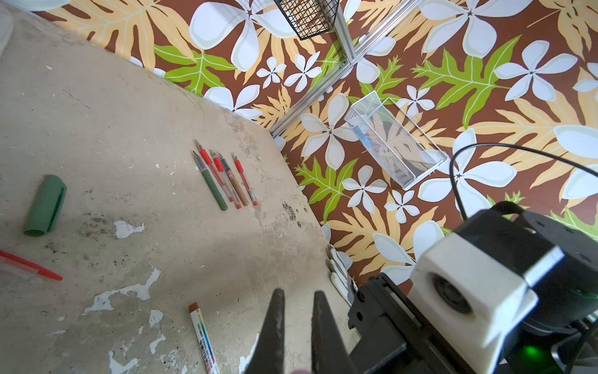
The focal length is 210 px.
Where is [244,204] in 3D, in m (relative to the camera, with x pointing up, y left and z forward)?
(-0.038, 0.110, 0.437)

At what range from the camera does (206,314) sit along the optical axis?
0.856ft

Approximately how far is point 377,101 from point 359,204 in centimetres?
32.2

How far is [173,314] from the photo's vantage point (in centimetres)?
23.2

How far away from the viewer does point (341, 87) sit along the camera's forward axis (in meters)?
0.778

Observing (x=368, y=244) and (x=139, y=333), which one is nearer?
(x=139, y=333)

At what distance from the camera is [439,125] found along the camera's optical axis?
0.621 metres

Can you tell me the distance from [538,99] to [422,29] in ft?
1.181

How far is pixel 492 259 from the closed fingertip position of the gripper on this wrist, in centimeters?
8.2

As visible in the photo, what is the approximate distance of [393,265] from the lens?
2.173 ft

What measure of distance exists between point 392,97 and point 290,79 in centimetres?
34.4

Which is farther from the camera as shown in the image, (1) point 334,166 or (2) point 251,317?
(1) point 334,166

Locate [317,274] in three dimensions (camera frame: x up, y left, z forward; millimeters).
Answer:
(-208, -49, 520)

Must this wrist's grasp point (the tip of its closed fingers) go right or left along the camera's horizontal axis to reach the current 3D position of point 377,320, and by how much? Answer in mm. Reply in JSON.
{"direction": "right", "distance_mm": 52}

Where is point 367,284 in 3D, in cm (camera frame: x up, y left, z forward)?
(-7.1, -5.3, 15.9)

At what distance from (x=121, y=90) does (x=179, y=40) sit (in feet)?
0.598

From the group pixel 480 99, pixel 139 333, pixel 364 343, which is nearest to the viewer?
pixel 364 343

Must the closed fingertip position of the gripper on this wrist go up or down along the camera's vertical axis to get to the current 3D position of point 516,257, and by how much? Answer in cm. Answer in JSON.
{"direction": "up", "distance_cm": 2.4}

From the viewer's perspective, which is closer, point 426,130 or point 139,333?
point 139,333

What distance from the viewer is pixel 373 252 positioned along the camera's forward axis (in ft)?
2.276

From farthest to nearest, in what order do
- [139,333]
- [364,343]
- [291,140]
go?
[291,140] > [139,333] > [364,343]

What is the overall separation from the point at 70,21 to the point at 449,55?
0.879m

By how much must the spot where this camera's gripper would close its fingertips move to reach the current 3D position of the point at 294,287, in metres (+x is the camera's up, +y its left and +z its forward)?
(-0.143, 0.007, 0.328)

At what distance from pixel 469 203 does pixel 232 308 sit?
64.2 cm

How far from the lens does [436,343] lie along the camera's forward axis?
0.128 metres

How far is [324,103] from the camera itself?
809mm

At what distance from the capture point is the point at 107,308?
194 mm
